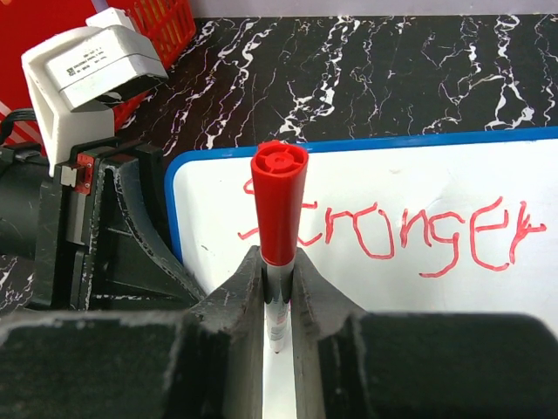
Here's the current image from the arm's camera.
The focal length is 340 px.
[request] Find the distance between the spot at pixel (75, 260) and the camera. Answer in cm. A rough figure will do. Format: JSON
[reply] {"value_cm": 17}
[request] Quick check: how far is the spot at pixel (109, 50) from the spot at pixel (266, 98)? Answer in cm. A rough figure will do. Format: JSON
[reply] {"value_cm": 32}
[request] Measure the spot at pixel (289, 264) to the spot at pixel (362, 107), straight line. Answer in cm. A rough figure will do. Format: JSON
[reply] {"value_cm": 35}
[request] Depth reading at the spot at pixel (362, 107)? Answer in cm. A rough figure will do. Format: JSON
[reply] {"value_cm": 41}
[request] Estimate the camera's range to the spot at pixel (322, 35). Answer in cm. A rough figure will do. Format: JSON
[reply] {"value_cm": 51}
